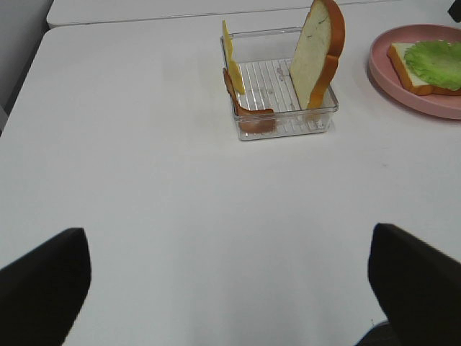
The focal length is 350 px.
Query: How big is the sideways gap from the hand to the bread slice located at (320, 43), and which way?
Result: 0.119 m to the right
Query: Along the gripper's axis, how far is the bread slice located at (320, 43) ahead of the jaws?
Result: 0.363 m
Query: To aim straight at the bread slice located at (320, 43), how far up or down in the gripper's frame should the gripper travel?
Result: 0.047 m up
